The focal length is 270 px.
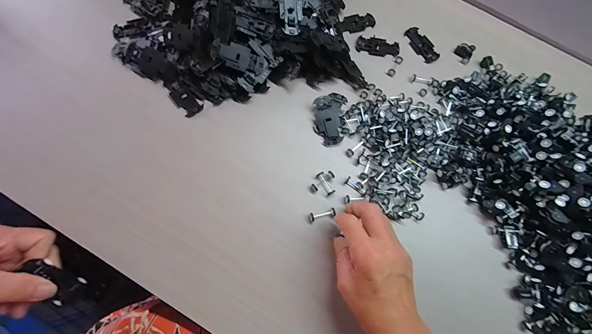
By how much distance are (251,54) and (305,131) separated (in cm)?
11.8

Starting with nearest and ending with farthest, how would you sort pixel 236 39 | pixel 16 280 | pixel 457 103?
pixel 16 280, pixel 236 39, pixel 457 103

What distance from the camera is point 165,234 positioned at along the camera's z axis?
32.0 centimetres

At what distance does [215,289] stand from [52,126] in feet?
1.277

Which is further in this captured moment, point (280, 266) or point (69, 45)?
point (69, 45)

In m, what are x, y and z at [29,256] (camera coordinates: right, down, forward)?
(-0.254, 0.085, 0.254)

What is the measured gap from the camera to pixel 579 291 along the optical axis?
304 millimetres

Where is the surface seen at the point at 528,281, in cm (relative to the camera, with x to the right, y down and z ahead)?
(27.3, 13.4, 31.4)

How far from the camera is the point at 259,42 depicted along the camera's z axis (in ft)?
1.135

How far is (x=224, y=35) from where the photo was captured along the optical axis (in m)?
0.330

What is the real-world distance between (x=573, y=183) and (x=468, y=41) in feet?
0.801

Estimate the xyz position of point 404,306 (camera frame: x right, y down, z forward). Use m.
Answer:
(0.097, 0.123, 0.237)

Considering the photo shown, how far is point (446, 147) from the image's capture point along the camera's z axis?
0.354 metres

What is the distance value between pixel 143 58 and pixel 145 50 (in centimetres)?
1.0

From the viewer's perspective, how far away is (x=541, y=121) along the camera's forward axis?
0.350 meters

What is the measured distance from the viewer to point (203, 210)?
335 millimetres

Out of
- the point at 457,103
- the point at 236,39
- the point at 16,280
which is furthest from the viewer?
the point at 457,103

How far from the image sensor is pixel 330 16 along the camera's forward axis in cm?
37.4

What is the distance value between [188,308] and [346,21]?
44.5 centimetres

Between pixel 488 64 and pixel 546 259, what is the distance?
0.910ft

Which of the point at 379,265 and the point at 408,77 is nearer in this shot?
the point at 379,265

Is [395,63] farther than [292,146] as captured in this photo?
Yes

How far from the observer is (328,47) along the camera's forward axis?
1.136 ft
